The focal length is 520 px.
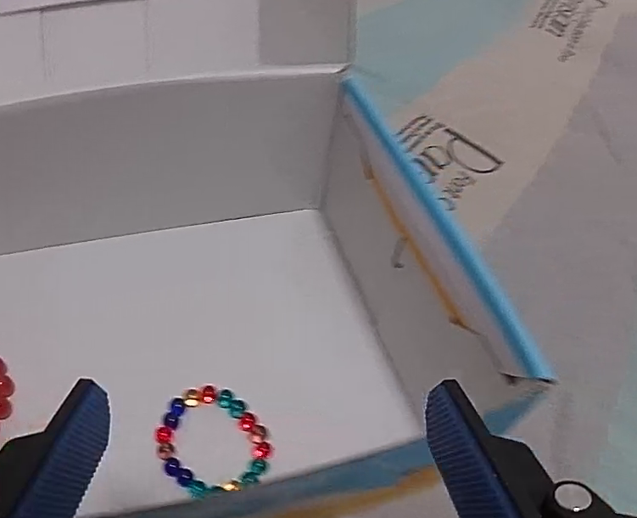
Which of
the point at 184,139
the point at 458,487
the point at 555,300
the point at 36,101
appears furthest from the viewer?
the point at 555,300

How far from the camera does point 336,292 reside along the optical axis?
0.354m

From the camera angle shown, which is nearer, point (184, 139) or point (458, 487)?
point (458, 487)

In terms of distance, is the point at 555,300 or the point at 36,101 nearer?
the point at 36,101

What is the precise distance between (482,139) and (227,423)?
380 mm

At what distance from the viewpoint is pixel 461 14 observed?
27.48 inches

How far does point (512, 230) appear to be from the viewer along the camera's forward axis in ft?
1.400

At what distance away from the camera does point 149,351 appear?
0.303m

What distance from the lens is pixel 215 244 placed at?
36.8cm

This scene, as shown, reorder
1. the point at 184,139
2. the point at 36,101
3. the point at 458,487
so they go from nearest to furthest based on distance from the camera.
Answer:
1. the point at 458,487
2. the point at 36,101
3. the point at 184,139

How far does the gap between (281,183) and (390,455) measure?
0.790 feet

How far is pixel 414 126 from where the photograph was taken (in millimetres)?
505

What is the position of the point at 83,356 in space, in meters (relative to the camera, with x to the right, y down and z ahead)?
(-0.142, 0.060, 0.292)

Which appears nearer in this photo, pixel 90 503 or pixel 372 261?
pixel 90 503

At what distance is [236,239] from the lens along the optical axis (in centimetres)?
37.3

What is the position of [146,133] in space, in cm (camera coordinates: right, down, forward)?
(-10.6, -7.8, 30.7)

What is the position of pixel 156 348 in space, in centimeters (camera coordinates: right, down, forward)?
(-9.8, 5.5, 30.5)

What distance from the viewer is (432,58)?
1.982 ft

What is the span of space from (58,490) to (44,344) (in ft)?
0.804

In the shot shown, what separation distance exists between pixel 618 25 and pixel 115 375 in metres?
0.919

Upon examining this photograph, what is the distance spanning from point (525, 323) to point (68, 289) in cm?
32.5

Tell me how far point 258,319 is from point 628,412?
0.277 metres

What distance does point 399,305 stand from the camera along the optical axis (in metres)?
0.302
